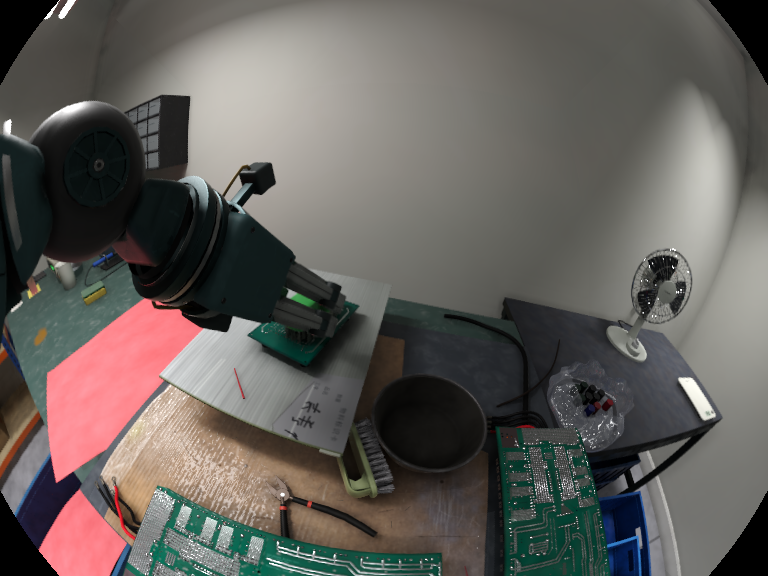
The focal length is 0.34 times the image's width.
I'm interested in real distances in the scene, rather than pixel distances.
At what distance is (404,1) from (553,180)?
0.744 m

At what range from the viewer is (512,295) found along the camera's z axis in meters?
0.869

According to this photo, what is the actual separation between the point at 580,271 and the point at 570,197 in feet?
0.927

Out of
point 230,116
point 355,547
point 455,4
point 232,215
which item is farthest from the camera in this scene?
point 230,116

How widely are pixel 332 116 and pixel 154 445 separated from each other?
91.0cm

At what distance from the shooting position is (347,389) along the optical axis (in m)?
0.326

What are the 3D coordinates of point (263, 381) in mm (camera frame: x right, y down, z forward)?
(-162, 125, 310)

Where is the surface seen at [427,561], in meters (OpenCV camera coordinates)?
(0.047, 0.296, 0.169)

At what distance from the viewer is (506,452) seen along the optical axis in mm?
304

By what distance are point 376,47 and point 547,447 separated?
1045 mm

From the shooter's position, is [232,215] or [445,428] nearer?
[232,215]

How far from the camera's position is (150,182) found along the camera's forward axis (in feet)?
0.291

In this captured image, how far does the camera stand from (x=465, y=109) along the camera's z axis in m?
0.612

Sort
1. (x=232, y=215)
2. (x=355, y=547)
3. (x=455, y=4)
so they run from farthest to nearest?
(x=455, y=4) > (x=355, y=547) > (x=232, y=215)

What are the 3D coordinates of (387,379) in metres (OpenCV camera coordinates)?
(0.006, 0.169, 0.462)

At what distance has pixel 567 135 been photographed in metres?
0.575

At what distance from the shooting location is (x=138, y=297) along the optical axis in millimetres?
547

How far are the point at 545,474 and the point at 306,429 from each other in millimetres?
347

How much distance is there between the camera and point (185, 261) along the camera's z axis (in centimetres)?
11.6

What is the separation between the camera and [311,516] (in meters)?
0.231

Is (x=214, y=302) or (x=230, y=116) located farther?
(x=230, y=116)

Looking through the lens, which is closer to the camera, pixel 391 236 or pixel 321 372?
pixel 321 372

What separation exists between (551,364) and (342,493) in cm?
58.1
